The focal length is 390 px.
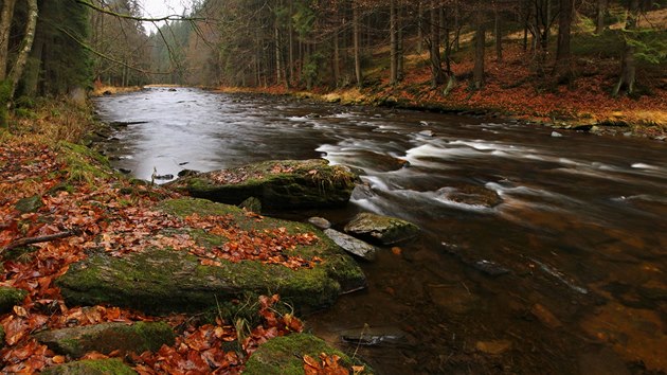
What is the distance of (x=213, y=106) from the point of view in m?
31.1

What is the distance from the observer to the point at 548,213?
23.6ft

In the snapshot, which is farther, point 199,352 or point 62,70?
point 62,70

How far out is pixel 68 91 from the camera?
20.3 meters

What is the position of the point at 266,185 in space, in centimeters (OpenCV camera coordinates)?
(-121, -3, 708)

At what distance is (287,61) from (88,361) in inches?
2198

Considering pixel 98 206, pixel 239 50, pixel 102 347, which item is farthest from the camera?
pixel 239 50

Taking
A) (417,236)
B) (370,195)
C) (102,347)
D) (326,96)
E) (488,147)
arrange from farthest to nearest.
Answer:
(326,96) → (488,147) → (370,195) → (417,236) → (102,347)

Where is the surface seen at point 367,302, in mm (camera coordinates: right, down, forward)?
(387, 1292, 4434)

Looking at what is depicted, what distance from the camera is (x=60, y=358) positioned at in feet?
8.18

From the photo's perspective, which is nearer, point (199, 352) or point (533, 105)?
point (199, 352)

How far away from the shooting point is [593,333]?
395 centimetres

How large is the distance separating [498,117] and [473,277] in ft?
54.4

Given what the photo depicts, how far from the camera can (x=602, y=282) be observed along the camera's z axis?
4840 mm

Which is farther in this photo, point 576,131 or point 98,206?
point 576,131

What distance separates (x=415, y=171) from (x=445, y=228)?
12.7 feet

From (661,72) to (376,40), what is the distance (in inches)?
1031

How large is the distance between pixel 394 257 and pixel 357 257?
54cm

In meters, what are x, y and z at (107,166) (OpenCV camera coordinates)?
(-4.78, -0.44, 8.34)

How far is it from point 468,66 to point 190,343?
29.2 metres

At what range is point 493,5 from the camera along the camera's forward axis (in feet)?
72.7

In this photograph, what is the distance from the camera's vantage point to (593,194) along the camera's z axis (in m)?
8.35

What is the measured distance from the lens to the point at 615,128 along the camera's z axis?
15375mm
